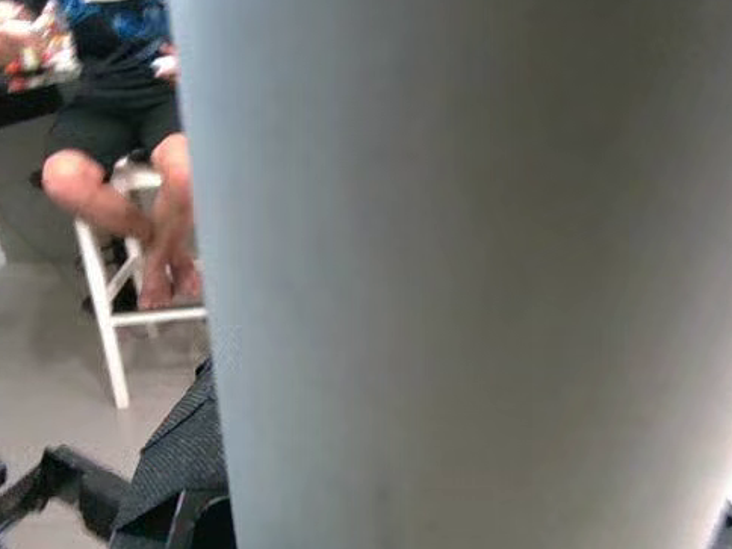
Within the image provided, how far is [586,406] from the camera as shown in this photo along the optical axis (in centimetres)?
4.8

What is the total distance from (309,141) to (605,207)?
0.068 feet

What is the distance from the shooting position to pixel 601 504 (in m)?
0.05

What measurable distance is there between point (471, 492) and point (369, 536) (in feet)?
0.04

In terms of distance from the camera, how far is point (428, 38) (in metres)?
0.04

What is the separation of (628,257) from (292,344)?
26mm

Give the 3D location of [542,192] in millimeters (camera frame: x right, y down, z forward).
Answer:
(12, -5, 41)

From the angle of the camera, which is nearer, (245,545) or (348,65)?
(348,65)

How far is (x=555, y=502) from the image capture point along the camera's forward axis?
0.05 metres

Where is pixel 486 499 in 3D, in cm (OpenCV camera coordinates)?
(1.0, 1.9, 5.3)

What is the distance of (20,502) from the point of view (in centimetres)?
18.8

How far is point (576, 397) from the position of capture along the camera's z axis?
0.05 meters

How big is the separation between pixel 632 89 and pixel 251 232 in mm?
29

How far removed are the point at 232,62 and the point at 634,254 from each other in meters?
0.03

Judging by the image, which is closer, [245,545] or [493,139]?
[493,139]

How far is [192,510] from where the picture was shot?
0.207 ft

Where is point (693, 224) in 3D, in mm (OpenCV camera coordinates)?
(23, -3, 43)

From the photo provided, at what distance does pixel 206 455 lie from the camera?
0.222 feet

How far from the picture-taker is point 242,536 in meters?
0.06

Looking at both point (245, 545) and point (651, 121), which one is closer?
point (651, 121)
